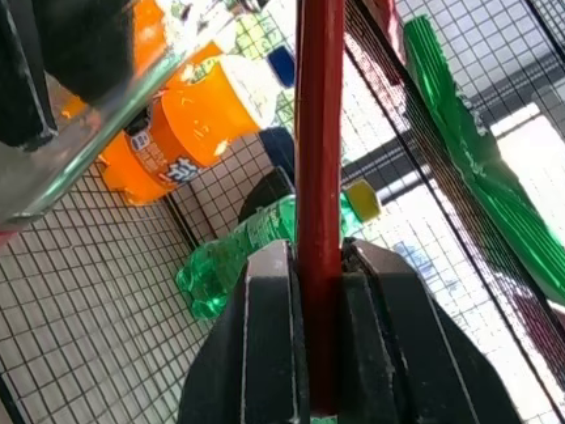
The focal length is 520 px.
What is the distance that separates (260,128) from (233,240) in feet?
0.268

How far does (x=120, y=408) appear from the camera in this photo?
0.258 metres

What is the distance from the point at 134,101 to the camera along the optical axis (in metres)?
0.107

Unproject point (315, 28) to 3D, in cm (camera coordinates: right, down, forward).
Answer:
(0.5, -3.0, 8.3)

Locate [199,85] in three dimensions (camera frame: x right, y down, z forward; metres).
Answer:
(-0.055, -0.084, 0.340)

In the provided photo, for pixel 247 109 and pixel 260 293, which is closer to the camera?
pixel 260 293

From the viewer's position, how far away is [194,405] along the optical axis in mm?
64

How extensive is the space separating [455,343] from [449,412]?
0.011m

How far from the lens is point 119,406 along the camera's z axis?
25.8 cm

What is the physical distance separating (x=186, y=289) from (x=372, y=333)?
331mm

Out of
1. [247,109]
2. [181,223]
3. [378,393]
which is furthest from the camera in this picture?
[181,223]

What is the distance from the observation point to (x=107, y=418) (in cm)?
24.5

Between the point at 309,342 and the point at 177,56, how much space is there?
6.7 cm

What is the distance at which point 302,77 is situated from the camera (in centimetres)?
8.4

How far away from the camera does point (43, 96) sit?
70 mm

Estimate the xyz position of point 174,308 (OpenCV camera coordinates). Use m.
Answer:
(-0.077, 0.069, 0.370)

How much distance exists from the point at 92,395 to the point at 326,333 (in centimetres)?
20.1

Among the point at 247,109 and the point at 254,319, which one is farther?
the point at 247,109

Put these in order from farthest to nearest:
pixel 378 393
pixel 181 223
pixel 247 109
1. pixel 181 223
2. pixel 247 109
3. pixel 378 393

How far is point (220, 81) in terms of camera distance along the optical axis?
34.4 centimetres

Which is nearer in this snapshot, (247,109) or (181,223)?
(247,109)

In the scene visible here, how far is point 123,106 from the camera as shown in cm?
10.5
